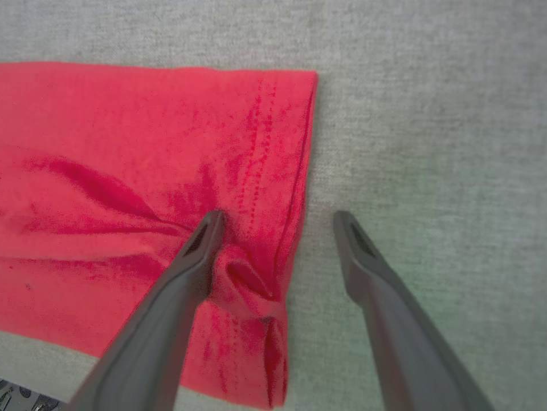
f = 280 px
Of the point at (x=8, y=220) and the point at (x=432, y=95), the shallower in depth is the point at (x=432, y=95).
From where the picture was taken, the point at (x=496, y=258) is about 0.093 meters away.
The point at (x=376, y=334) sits 0.071 meters from the camera.
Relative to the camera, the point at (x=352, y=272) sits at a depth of 0.082 meters.
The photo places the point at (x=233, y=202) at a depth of 0.107 meters.
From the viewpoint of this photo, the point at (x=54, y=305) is 0.139 meters away.
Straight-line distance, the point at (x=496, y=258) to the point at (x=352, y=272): 0.054 meters.
